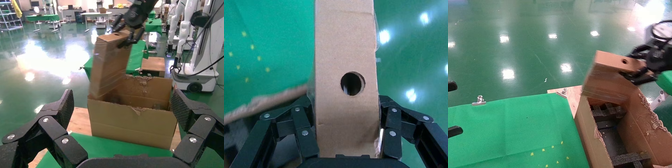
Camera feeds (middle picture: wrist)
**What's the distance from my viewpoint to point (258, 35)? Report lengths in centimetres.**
Approx. 57.5 centimetres.

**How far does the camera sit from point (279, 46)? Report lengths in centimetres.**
Approx. 59.2 centimetres.

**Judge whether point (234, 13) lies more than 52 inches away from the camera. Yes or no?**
No.

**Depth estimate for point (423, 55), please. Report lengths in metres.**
Approx. 0.734 metres.

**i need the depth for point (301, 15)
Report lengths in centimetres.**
Approx. 63.4 centimetres.

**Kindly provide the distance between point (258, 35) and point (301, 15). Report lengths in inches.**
Approx. 7.4 inches.

